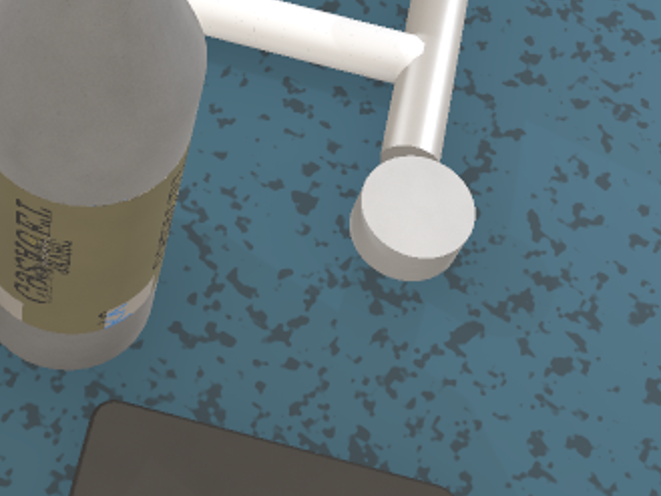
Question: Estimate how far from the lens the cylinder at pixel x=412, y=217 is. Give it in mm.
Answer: 635

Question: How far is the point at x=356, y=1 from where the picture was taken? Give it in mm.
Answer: 711

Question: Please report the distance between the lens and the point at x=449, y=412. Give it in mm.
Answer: 624

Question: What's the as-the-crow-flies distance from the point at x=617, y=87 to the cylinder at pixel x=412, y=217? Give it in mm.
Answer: 148

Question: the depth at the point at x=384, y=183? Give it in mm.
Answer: 640

